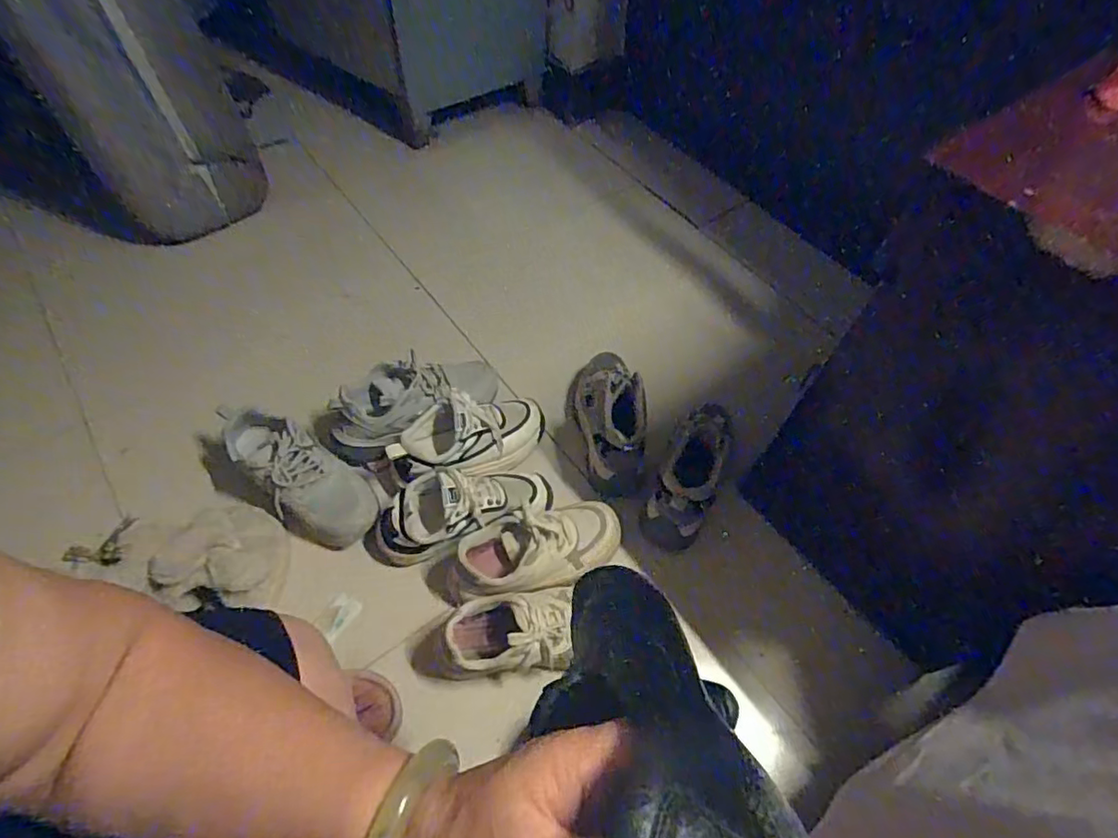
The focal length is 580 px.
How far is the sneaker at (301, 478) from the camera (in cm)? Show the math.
Edge pixels: (218, 411), (375, 522)
Physical size across the view ≈ 27.5 cm
Size in the image = √((375 − 218)² + (522 − 411)²) = 192 px
Distance from the camera = focal length × physical size / size in the image = 580 × 27.5 / 192 = 83.1 cm
